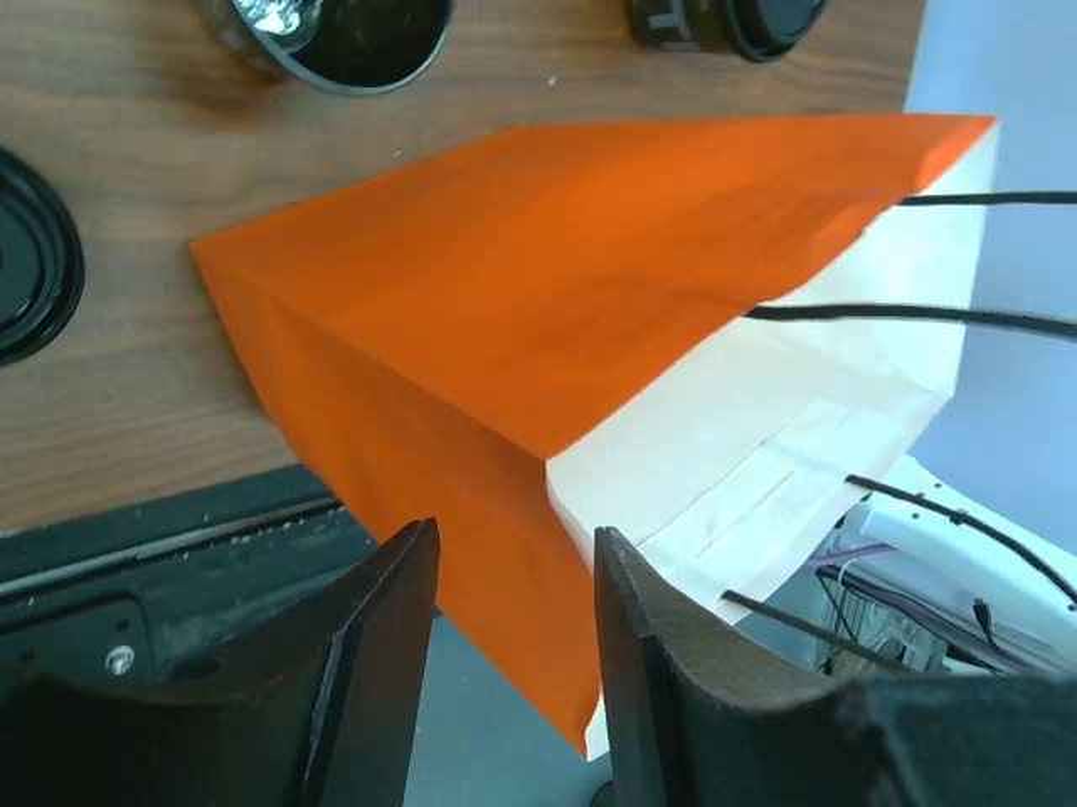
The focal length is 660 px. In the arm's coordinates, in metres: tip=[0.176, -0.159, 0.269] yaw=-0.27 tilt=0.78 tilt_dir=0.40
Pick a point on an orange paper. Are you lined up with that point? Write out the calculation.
Orange paper: pixel (440, 320)
Going straight down, the gripper lands at: (304, 364)
Offset right in the picture ~ 0.015 m
Offset up in the picture ~ 0.031 m
Picture right, in the arm's axes = (cos(yaw), sin(yaw)) = (cos(-0.27), sin(-0.27)) = (0.964, -0.267)
Picture up, in the arm's axes = (-sin(yaw), cos(yaw)) = (0.267, 0.964)
Move = offset right * picture right + offset up * picture up = 0.015 * (0.964, -0.267) + 0.031 * (0.267, 0.964) = (0.023, 0.026) m
New position = tip + move = (0.176, -0.159) + (0.023, 0.026) = (0.199, -0.133) m
Distance to move = sqrt(0.023**2 + 0.026**2) = 0.035 m
Lined up (within 0.02 m)? 0.035 >= 0.02, so no
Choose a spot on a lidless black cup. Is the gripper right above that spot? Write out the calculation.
Lidless black cup: pixel (345, 46)
Going straight down, the gripper lands at: (304, 364)
Offset right in the picture ~ 0.067 m
Offset up in the picture ~ 0.119 m
Picture right, in the arm's axes = (cos(yaw), sin(yaw)) = (cos(-0.27), sin(-0.27)) = (0.964, -0.267)
Picture up, in the arm's axes = (-sin(yaw), cos(yaw)) = (0.267, 0.964)
Move = offset right * picture right + offset up * picture up = 0.067 * (0.964, -0.267) + 0.119 * (0.267, 0.964) = (0.096, 0.097) m
New position = tip + move = (0.176, -0.159) + (0.096, 0.097) = (0.272, -0.062) m
Distance to move = sqrt(0.096**2 + 0.097**2) = 0.136 m
Lined up (within 0.02 m)? 0.136 >= 0.02, so no
